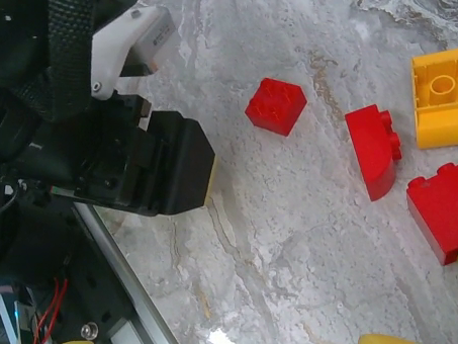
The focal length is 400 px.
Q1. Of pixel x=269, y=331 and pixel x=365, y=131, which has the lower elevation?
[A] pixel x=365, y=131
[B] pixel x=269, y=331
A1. B

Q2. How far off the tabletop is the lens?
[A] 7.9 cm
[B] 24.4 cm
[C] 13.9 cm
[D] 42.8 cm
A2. B

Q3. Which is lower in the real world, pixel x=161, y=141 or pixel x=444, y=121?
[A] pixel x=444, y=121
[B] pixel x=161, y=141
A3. A

